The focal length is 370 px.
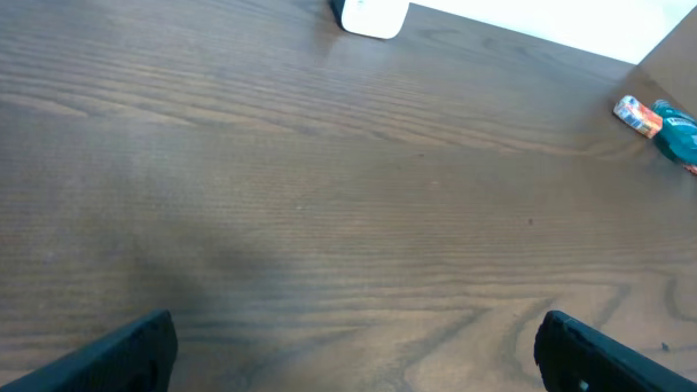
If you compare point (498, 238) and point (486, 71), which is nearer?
point (498, 238)

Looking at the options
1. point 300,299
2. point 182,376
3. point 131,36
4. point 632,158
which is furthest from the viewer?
point 632,158

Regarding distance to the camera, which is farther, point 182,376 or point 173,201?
point 173,201

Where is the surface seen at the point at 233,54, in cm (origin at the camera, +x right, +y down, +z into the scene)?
(-11.3, -14.0, 36.8)

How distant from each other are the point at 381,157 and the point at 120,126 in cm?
21.4

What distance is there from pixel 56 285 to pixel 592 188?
53.4cm

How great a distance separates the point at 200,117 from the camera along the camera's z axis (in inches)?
11.96

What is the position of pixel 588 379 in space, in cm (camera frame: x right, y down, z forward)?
(4.6, 3.5, 7.0)

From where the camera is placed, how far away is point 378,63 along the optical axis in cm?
45.6

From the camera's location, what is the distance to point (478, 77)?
1.752 ft

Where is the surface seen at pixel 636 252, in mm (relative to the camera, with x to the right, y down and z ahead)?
(324, 64, 409)

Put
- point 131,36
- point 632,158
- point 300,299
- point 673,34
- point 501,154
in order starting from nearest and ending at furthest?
point 300,299 → point 131,36 → point 501,154 → point 632,158 → point 673,34

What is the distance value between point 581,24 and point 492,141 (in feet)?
1.728

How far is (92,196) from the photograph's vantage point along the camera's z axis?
0.233m

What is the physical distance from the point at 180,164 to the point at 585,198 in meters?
0.440

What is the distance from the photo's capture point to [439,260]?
304 mm

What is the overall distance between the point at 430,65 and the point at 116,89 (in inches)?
14.68

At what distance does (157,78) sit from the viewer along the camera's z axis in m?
0.313

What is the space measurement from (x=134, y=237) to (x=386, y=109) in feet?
0.902

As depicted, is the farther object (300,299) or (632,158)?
(632,158)

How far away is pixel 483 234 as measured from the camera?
1.119 ft

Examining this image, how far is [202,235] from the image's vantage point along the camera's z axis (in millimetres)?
244

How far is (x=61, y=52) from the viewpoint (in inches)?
11.57
